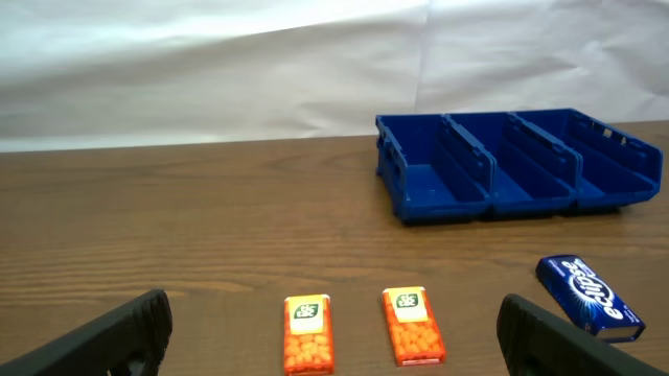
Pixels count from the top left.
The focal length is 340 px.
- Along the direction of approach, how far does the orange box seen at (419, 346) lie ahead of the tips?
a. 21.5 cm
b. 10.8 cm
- b.
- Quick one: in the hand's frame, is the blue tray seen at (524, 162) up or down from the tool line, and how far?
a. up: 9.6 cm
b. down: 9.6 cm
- b.
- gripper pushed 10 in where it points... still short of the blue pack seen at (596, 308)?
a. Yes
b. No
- b.
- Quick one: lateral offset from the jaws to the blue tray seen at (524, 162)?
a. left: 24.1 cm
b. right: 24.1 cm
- b.
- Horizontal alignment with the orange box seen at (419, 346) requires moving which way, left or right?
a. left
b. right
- b.
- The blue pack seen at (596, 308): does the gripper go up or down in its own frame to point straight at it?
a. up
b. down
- b.
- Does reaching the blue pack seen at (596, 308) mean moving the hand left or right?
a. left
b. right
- b.
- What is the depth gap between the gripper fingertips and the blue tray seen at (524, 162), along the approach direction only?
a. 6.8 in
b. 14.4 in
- b.
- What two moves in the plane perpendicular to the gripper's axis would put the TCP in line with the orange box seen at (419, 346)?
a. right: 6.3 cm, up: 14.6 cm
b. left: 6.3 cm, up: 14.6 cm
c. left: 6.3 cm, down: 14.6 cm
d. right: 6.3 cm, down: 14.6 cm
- d.
